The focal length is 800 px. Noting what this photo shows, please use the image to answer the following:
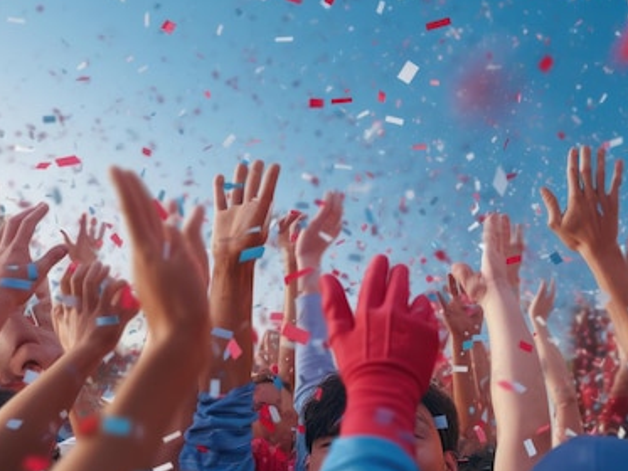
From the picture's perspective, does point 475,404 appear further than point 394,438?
Yes

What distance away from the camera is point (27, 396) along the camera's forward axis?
2.74 m

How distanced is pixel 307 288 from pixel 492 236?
1.32 metres

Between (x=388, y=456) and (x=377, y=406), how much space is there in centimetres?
20

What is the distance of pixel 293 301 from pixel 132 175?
408cm

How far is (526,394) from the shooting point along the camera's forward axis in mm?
3822

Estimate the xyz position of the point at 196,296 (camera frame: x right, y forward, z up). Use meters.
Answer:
(-0.31, 2.18, -0.17)

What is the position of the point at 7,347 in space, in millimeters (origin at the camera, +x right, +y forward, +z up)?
(-1810, 4914, -666)

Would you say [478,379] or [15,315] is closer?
[15,315]

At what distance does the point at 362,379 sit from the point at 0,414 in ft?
4.07

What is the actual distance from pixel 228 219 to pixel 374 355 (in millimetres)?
2156

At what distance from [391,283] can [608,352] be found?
337 inches

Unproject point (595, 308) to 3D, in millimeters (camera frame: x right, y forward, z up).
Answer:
(3812, 10527, -995)

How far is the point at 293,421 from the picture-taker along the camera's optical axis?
631 centimetres

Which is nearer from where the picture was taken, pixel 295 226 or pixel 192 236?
pixel 192 236

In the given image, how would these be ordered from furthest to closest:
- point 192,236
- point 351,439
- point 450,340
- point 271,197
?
point 450,340 → point 271,197 → point 192,236 → point 351,439

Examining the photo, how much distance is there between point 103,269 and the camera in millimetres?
3799

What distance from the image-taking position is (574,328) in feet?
33.8

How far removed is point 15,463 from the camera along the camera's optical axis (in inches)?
103

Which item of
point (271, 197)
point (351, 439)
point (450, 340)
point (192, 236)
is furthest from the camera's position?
point (450, 340)

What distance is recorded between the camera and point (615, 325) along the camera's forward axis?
11.1 ft

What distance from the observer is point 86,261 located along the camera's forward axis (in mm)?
5991

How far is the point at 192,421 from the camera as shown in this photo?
3.84m
